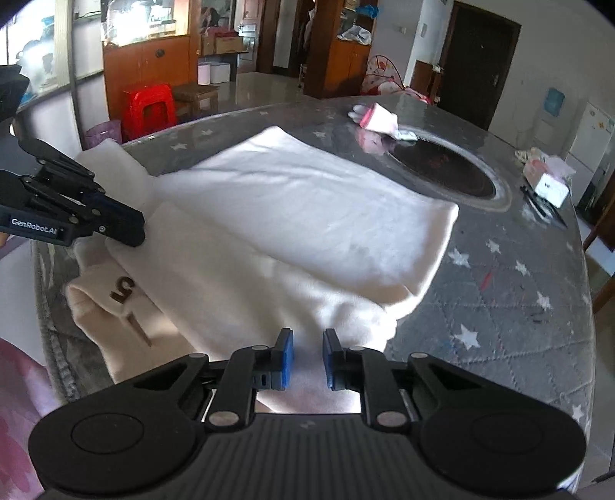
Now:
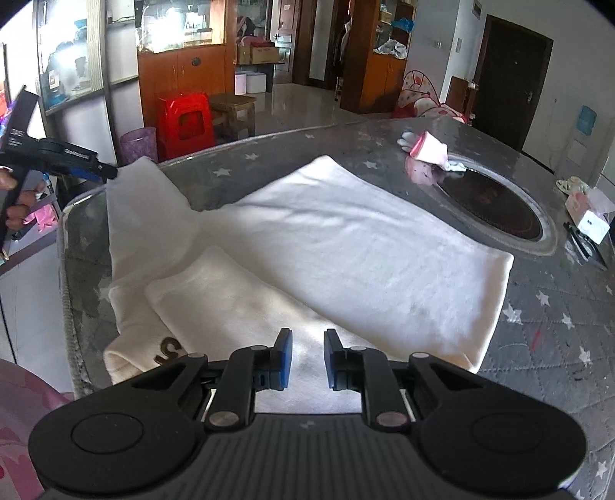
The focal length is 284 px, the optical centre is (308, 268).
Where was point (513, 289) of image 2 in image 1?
[460, 236]
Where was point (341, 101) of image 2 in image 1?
[304, 87]
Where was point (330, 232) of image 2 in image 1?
[275, 187]
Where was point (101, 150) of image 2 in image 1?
[68, 146]
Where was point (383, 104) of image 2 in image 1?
[346, 89]
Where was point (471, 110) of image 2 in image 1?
[436, 94]
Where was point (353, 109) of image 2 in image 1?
[316, 95]
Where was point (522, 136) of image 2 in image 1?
[488, 117]
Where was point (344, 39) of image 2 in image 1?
[308, 26]
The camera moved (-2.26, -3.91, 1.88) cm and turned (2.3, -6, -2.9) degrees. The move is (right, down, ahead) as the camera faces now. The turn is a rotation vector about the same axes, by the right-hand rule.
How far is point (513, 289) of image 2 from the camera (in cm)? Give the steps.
In image 1: (460, 236)
Lens distortion: too large to triangulate
Depth ≈ 25.7 cm
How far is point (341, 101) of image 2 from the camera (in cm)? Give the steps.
In image 1: (304, 87)
Lens distortion: too large to triangulate
Depth ≈ 306.7 cm
